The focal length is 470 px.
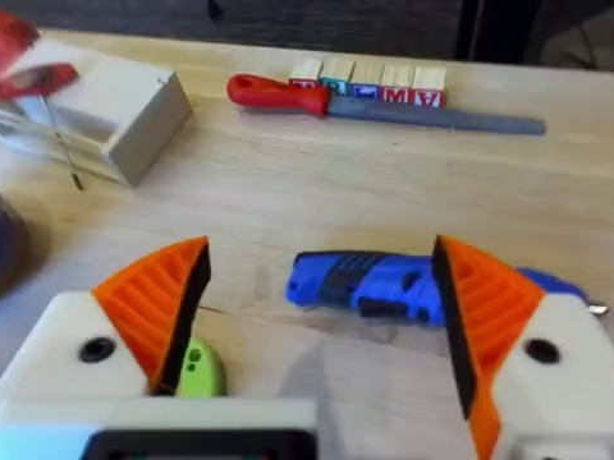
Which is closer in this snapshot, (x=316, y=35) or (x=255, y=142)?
(x=255, y=142)

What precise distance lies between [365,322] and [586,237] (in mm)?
190

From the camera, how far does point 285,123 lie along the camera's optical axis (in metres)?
0.477

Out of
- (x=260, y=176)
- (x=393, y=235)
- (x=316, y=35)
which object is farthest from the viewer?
(x=316, y=35)

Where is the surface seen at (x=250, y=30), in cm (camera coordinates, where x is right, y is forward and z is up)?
(-24.4, 198.9, 85.8)

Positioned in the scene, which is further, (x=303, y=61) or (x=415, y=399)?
(x=303, y=61)

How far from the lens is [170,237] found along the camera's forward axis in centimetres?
42.4

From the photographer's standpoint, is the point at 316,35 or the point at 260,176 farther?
the point at 316,35

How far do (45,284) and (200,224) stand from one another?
0.476 ft

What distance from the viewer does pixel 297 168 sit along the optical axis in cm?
44.5

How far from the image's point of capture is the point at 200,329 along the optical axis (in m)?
0.375

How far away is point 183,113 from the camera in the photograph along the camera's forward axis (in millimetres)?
489

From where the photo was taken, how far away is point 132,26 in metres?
2.130

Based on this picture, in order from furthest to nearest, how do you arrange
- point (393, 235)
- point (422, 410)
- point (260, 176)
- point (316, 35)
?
point (316, 35) > point (260, 176) > point (393, 235) > point (422, 410)

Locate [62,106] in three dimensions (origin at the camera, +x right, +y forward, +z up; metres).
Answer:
(-0.239, 0.456, 0.121)

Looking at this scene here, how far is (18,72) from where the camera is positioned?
0.455 meters

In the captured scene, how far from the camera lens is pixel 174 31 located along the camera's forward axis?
2.062 m

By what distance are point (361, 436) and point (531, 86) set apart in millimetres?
367

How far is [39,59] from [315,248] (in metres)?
0.364

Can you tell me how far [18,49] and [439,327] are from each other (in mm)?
531

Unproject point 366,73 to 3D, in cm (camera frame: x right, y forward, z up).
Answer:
(5.9, 46.0, 15.5)

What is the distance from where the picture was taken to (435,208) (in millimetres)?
402

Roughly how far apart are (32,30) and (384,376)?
21.32 inches
